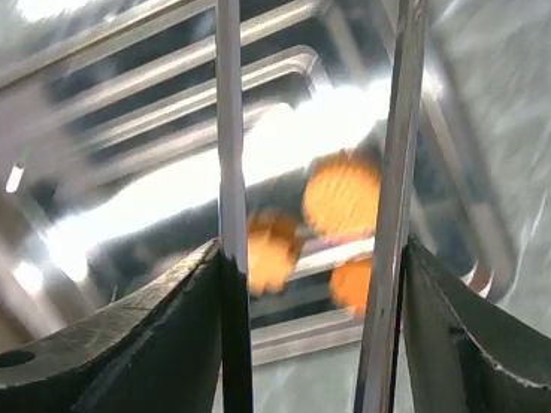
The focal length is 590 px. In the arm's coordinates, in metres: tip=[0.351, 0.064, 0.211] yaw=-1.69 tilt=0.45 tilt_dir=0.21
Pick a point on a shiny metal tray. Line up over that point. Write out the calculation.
Shiny metal tray: pixel (66, 166)
Spot straight below the gripper: (383, 65)
Gap right in the picture ≈ -0.201 m
Gap up in the picture ≈ -0.071 m
Picture right, in the arm's axes = (cos(yaw), sin(yaw)) = (cos(-1.69), sin(-1.69)) = (-0.119, -0.993)
Picture up, in the arm's axes = (-sin(yaw), cos(yaw)) = (0.993, -0.119)
Move = gap right × picture right + gap up × picture up = -0.201 × (-0.119, -0.993) + (-0.071) × (0.993, -0.119) = (-0.047, 0.208) m
Goal = tip + move = (0.351, 0.064) + (-0.047, 0.208) = (0.304, 0.272) m
Distance to move = √((-0.047)² + 0.208²) = 0.213 m
Lined up already (within 0.02 m)? 0.213 ≥ 0.02, so no
